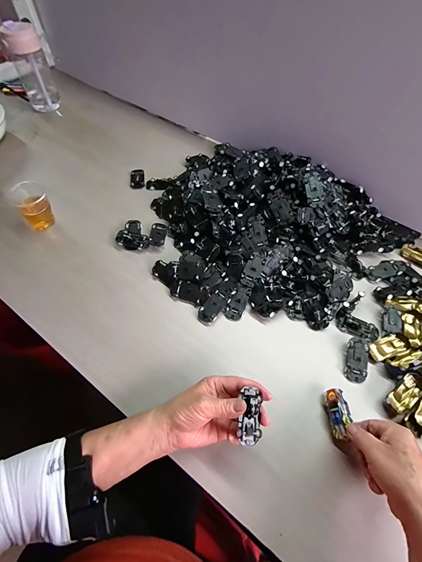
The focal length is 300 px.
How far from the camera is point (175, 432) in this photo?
356 mm

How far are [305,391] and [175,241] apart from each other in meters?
0.344

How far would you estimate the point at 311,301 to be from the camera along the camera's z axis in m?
0.488

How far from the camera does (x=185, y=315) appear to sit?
1.605 feet

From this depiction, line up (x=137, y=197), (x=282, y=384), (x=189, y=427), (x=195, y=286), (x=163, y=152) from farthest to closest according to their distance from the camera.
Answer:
(x=163, y=152)
(x=137, y=197)
(x=195, y=286)
(x=282, y=384)
(x=189, y=427)

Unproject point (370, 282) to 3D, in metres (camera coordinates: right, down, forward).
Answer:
(0.287, 0.002, 0.533)

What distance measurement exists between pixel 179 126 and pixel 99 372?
667 mm

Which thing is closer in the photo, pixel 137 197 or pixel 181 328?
pixel 181 328

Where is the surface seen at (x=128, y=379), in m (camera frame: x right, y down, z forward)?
(-0.128, 0.152, 0.458)

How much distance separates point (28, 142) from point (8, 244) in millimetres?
324

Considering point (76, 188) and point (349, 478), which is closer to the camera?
point (349, 478)

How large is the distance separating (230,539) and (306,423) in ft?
1.446

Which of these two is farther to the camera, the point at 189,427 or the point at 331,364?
the point at 331,364

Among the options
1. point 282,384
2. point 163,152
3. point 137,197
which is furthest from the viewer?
point 163,152

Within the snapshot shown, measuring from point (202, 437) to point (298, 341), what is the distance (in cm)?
21.1

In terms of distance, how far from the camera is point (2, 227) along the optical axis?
23.30 inches

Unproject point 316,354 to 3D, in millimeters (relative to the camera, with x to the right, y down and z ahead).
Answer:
(165, 116, 465)

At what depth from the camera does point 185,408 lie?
35.4cm

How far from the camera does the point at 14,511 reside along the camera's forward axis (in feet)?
0.999

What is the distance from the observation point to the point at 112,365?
47.4 cm

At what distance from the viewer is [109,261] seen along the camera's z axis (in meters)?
0.553

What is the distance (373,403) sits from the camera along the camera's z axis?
421mm

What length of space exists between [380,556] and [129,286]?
0.488m
